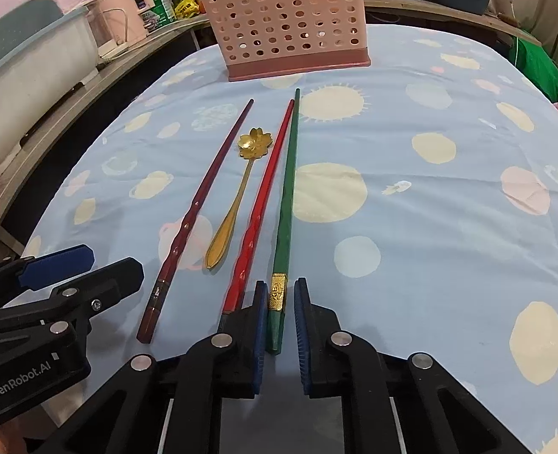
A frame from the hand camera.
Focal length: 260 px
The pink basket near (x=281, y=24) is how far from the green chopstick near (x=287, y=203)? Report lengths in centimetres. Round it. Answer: 22
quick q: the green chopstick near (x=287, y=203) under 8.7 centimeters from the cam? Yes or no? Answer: no
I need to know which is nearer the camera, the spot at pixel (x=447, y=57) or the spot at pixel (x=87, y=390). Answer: spot at pixel (x=87, y=390)
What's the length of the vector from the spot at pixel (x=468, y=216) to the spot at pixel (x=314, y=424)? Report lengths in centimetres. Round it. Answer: 14
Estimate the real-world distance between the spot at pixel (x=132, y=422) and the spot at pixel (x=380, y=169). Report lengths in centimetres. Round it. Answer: 18
